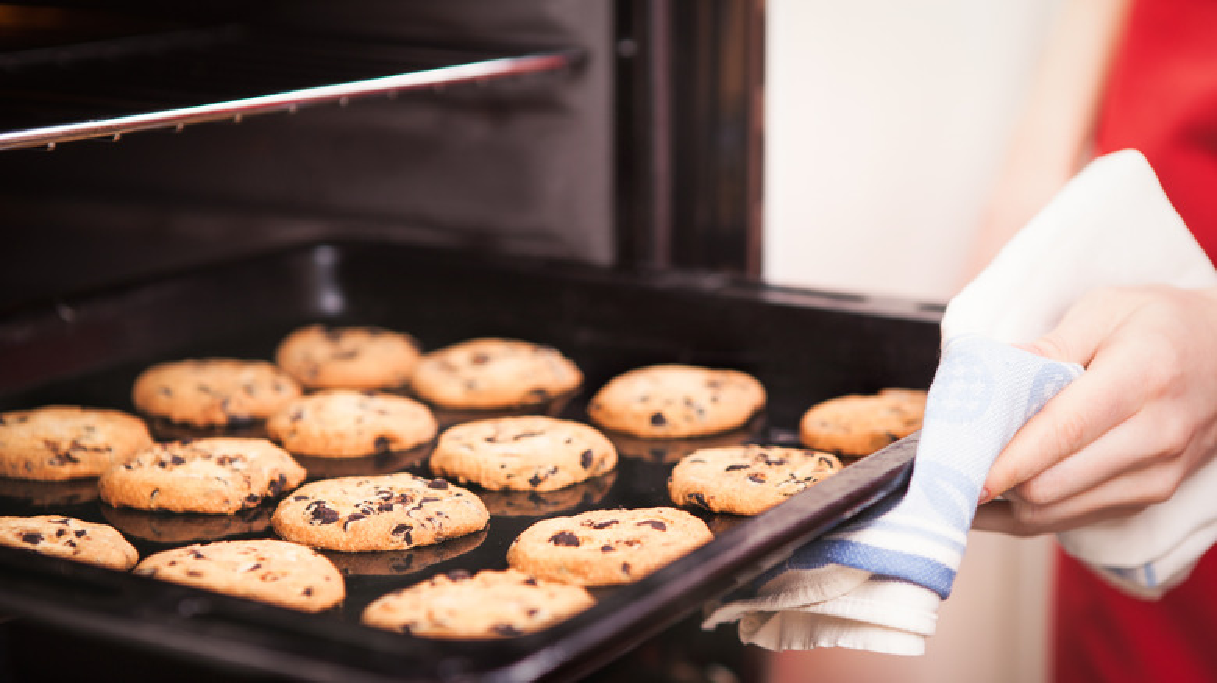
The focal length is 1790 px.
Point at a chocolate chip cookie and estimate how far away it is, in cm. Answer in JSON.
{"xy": [478, 607], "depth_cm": 54.3}
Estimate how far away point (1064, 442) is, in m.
0.582
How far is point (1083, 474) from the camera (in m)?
0.588
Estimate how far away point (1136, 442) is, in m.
0.590
